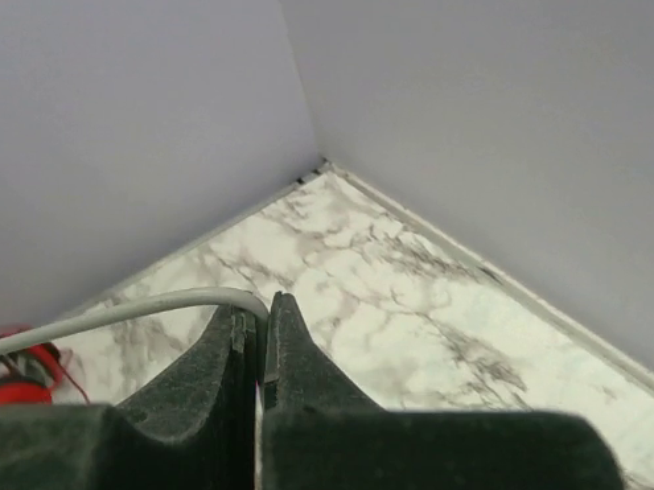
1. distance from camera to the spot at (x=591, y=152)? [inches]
17.9
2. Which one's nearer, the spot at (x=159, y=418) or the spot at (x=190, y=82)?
spot at (x=159, y=418)
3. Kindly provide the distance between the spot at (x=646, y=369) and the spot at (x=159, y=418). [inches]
21.8
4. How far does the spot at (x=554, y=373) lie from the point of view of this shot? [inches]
21.3
